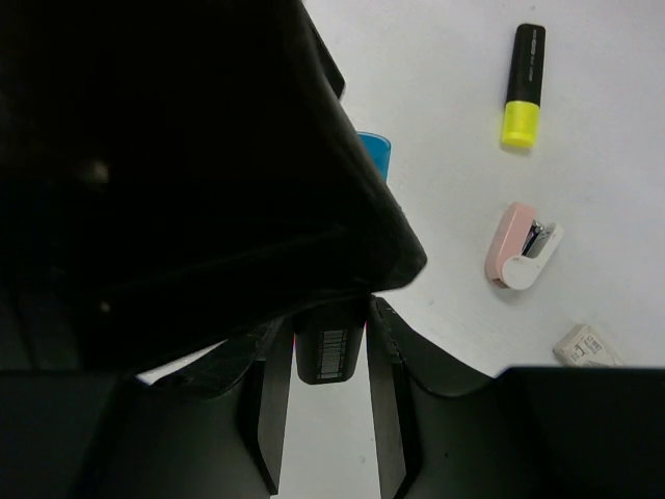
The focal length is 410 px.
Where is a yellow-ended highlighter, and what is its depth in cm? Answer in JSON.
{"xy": [525, 83], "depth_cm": 32.6}
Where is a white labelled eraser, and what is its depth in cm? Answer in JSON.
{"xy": [580, 348], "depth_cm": 30.4}
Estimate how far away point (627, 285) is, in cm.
32.5
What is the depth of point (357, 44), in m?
0.342
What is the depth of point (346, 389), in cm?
31.2
